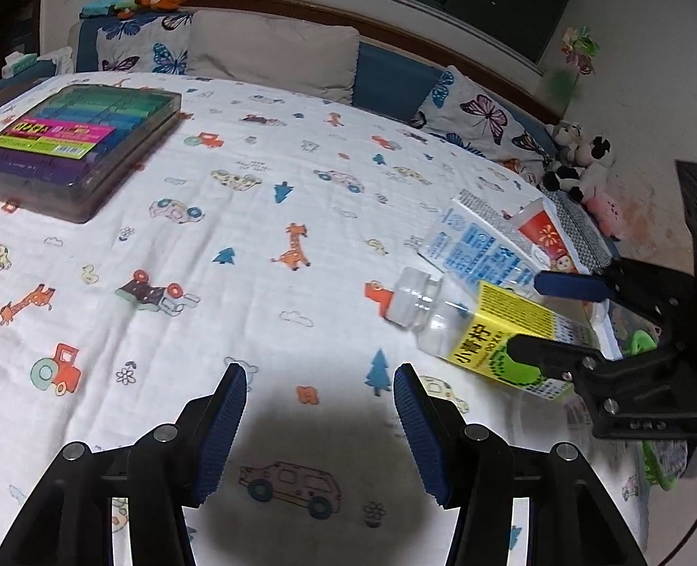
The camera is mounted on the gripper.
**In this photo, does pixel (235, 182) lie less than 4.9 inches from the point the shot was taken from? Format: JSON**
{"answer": false}

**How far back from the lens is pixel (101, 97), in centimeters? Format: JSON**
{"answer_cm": 25.2}

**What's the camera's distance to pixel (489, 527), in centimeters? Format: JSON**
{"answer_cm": 4.7}

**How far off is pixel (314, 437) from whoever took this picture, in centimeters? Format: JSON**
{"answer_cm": 16.7}

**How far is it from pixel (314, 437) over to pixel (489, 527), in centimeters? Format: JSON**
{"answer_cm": 13.5}

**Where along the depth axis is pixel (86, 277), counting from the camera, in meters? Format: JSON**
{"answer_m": 0.175}

